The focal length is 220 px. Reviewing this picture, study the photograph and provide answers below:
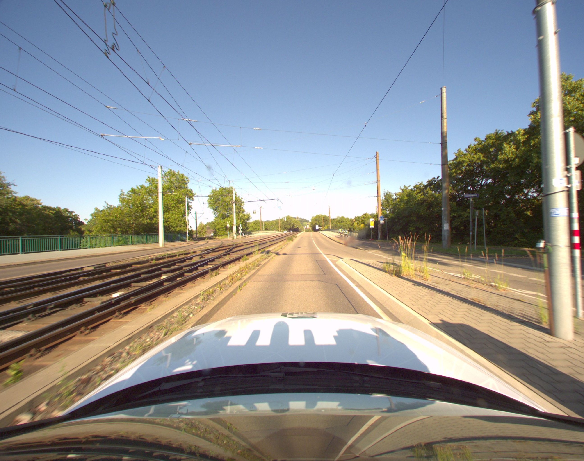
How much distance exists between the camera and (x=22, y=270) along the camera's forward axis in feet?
31.5

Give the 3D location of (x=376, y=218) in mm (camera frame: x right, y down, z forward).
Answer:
(11889, -1562, 32184)

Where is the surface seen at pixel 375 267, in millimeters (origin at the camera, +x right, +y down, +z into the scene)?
(2955, 1410, 8090)

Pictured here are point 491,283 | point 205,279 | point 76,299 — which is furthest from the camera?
point 205,279

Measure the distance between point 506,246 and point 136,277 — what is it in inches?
1010

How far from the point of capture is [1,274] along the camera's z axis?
331 inches

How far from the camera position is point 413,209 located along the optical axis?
21507 mm

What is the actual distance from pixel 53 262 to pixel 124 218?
14.8 meters

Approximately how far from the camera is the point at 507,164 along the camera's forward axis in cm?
1594

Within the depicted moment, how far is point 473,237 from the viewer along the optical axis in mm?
20468

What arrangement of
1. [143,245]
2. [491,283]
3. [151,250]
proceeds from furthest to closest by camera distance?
[143,245], [151,250], [491,283]

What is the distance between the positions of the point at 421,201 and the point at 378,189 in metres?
7.37

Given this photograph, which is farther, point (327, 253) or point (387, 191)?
point (387, 191)

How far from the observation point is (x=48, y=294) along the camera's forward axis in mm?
5575

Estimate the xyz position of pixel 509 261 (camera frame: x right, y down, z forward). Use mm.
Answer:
(10147, 1532, 10383)

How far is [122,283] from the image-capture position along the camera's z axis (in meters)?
6.52

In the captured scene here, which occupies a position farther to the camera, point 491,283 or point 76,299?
point 491,283

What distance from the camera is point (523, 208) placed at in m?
21.8

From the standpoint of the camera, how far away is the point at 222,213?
6108 centimetres

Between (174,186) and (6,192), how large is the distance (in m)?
22.3

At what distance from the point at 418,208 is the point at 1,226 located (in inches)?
2021

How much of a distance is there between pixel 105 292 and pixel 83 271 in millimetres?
5425

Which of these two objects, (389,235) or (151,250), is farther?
(389,235)
